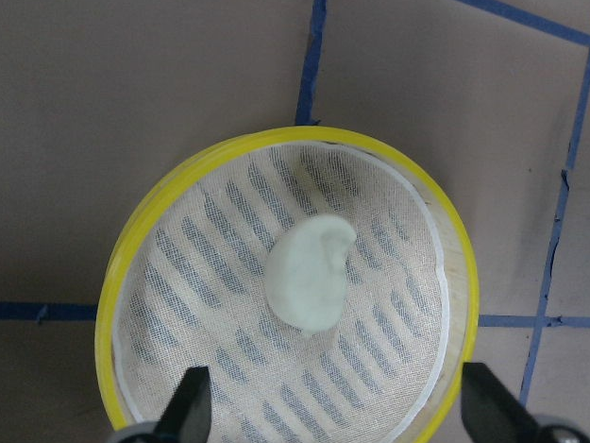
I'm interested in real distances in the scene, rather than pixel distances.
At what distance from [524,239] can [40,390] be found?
36.1 cm

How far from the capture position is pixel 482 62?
321 mm

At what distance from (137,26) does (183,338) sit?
0.176 m

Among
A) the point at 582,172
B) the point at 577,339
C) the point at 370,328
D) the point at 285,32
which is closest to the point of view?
the point at 285,32

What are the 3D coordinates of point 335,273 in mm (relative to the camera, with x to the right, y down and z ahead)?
(25, 32, 270)

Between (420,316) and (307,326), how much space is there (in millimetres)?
80

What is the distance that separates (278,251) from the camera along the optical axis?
0.260 m

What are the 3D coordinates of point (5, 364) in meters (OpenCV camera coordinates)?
(-0.162, 0.080, 0.245)

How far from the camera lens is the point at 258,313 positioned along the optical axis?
0.265 m

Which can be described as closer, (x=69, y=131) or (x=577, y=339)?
(x=69, y=131)

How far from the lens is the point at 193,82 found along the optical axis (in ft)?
0.841

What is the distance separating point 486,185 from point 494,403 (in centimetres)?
24.8

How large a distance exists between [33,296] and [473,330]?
0.264 meters

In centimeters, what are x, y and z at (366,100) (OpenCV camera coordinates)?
(4.8, -8.1, 29.4)

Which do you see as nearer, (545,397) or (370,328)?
(370,328)

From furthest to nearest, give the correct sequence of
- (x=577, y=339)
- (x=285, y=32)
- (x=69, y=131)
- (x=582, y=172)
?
1. (x=577, y=339)
2. (x=582, y=172)
3. (x=285, y=32)
4. (x=69, y=131)

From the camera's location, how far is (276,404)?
0.903 ft

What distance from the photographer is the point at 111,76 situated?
0.794 feet

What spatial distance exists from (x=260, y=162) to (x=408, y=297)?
0.134m

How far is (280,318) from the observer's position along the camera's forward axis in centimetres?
26.8

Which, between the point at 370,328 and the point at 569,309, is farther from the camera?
the point at 569,309

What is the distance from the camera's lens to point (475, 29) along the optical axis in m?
0.315

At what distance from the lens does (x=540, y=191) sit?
35.7cm
